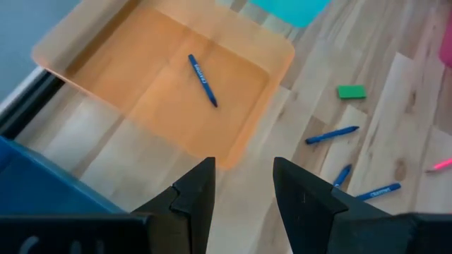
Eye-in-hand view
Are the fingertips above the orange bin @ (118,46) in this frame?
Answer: No.
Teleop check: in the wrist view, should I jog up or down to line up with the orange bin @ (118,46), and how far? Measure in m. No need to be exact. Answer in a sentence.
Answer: In end-effector coordinates, the vertical delta from the gripper's pointing axis to the orange bin is 0.06 m up.
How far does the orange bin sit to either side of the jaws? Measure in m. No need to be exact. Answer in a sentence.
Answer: To be in line with the orange bin, the fingertips should slide 0.17 m left.
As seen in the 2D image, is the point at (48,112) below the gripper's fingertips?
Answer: No.
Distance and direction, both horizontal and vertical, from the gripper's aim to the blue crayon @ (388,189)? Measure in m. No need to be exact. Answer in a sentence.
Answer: Aligning the claw with the blue crayon @ (388,189) in the gripper's frame takes 0.22 m right and 0.13 m down.
